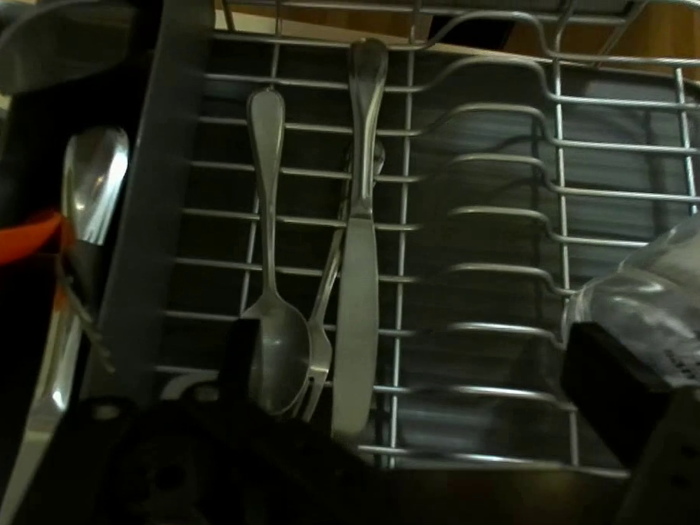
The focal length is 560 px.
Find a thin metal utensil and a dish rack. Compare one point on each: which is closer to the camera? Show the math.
Thin metal utensil: at (356, 358), depth ≈ 29.4 cm
Dish rack: at (561, 152), depth ≈ 33.1 cm
Compare the depths: 29.4 < 33.1
Closer: thin metal utensil
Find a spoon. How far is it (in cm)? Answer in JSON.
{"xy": [277, 383], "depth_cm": 27.3}
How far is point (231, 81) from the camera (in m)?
0.35
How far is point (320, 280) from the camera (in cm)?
31.4
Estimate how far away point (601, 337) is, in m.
0.14
